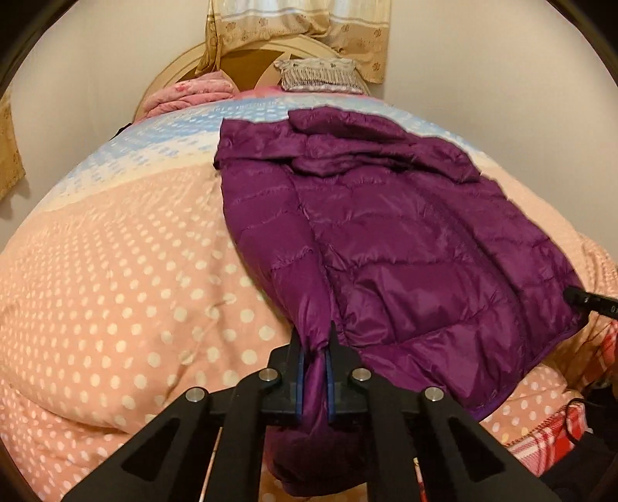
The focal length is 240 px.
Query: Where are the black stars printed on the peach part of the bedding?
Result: The peach part of the bedding has pale polka dots on it, not black stars.
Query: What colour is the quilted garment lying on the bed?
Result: The quilted garment is purple.
Query: Between the striped pillow at pixel (320,75) and the pink duvet at pixel (116,290), how far is it (cm)?
Result: 165
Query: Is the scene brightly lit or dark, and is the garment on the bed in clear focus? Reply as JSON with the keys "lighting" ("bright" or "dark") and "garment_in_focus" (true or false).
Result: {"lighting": "bright", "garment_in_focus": true}
Query: Determine whether the purple quilted jacket at pixel (405,251) is positioned at a distance of less than 30 cm from the camera.
Result: Yes.
